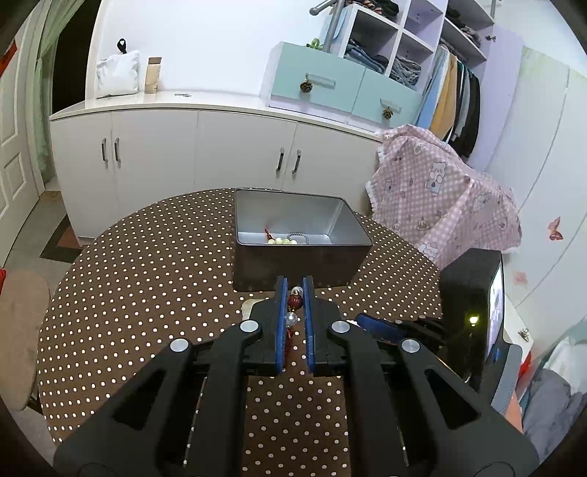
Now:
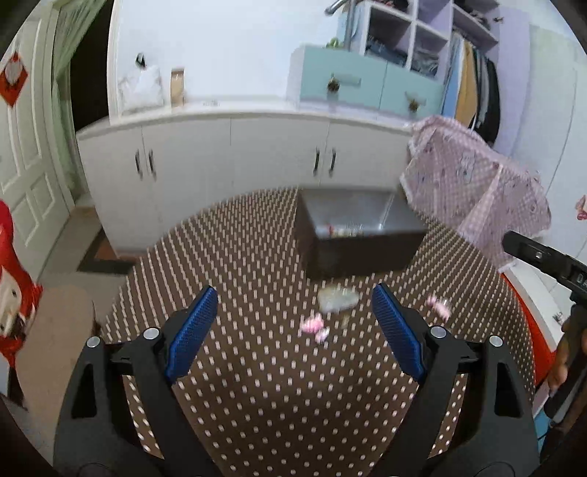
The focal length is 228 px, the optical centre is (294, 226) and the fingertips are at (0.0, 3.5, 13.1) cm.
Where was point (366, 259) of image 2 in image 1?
[302, 270]
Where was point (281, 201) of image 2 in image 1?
[229, 202]
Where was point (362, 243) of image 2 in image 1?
[294, 253]
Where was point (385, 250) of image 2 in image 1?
[324, 262]
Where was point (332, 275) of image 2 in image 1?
[262, 285]
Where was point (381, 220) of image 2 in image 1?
[327, 230]
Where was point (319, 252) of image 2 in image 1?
[244, 260]
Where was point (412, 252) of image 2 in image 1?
[356, 265]
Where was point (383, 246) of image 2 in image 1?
[321, 257]
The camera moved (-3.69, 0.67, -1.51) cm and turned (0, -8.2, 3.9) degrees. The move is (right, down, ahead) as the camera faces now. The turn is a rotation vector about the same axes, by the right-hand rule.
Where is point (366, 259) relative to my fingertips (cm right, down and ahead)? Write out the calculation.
In image 1: (302, 270)
Lens distortion: too large to triangulate
Depth ≈ 23.7 cm
Right of the camera ≈ 7.8 cm
Down from the camera ≈ 3.6 cm
Offset = (right, down, depth) - fingertips = (7.8, 3.6, 23.7) - (0.0, 3.5, 13.1) = (7.8, 0.1, 10.6) cm
Between the fingers? no
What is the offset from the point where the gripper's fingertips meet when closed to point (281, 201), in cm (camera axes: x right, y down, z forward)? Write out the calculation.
In image 1: (229, 202)
Lens distortion: too large to triangulate
Depth ≈ 37.4 cm
Right of the camera = (x - centre x) * depth / focal length = (281 - 294) * 37.4 / 228 = -2.1 cm
Down from the camera = (y - centre y) * depth / focal length = (201 - 226) * 37.4 / 228 = -4.1 cm
Offset = (right, down, depth) - fingertips = (-2.1, -4.1, 37.4) - (0.0, 3.5, 13.1) = (-2.1, -7.6, 24.3) cm
Between the fingers? no
